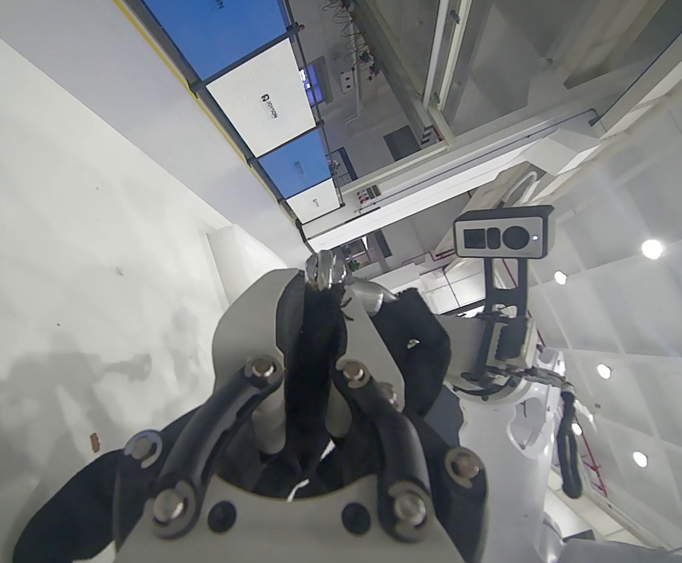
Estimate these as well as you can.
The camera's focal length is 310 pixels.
(1) Does pixel [291, 106] appear closer to the camera than pixel [478, 487] in this picture? Yes or no?
Solution: no
(2) Of the two, pixel [187, 47] and pixel [120, 170], which is closest to the camera? Tell me briefly.
Solution: Between pixel [187, 47] and pixel [120, 170], the one closer to the camera is pixel [120, 170].
(3) If I drew a straight line from pixel [478, 487] to pixel [72, 272], how long would it be? In centimetres, please. Tell me briefly.
Solution: The Euclidean distance from pixel [478, 487] to pixel [72, 272] measures 25.7 centimetres.
(4) How far away from the viewer does pixel [475, 143] sit? In centimetres, please. Tell me briefly.
Solution: The z-distance from the camera to pixel [475, 143] is 475.5 centimetres.
(5) In this image, is pixel [72, 272] over 13 centimetres away from the camera? Yes or no?
Solution: yes
(6) From where this photo was taken, how far away is pixel [50, 144]? In centimetres, please. Tell me briefly.
Solution: Pixel [50, 144] appears at a camera distance of 21.5 centimetres.
